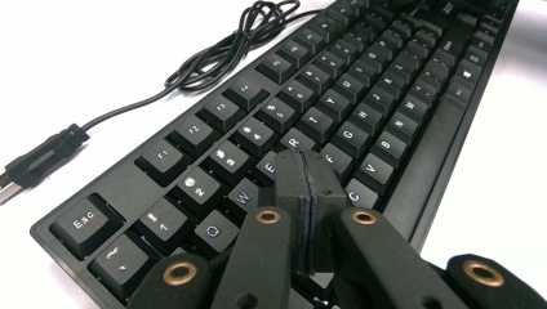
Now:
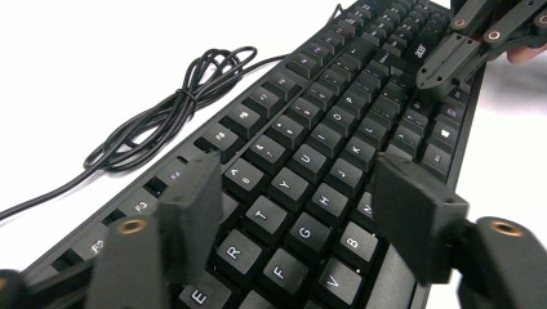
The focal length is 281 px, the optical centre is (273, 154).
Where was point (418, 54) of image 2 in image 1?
[445, 11]
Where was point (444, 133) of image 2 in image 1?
[466, 74]
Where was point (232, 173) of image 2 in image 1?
[288, 89]
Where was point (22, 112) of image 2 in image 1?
[109, 46]
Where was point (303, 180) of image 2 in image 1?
[345, 99]
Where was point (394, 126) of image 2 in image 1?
[421, 67]
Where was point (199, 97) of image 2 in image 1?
[252, 38]
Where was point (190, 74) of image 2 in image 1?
[243, 19]
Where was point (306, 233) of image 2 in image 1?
[349, 135]
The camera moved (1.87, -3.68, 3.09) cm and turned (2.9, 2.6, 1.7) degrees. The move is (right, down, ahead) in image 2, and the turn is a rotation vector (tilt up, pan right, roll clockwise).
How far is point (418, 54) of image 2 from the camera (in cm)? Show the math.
In image 1: (445, 11)
Lens distortion: small
Without the rotation = (445, 11) rotated by (-2.9, -2.6, -1.7) degrees = (420, 27)
Parallax in y = 27 - 54 = -27 px
Pixels from centre = 27 - 154 = -127 px
Depth = (focal length * move down - pixels from centre * move ahead) / parallax = (281 * (-3.68) - (-127) * 3.09) / (-27) = (-1034.08 - (-392.43)) / (-27) = -641.65 / (-27) = 23.8 cm
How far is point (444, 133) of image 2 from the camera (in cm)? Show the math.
In image 1: (466, 74)
Lens distortion: small
Without the rotation = (466, 74) rotated by (-2.9, -2.6, -1.7) degrees = (443, 86)
Parallax in y = 86 - 133 = -47 px
Pixels from centre = 86 - 154 = -68 px
Depth = (focal length * move down - pixels from centre * move ahead) / parallax = (281 * (-3.68) - (-68) * 3.09) / (-47) = (-1034.08 - (-210.12)) / (-47) = -823.96 / (-47) = 17.5 cm
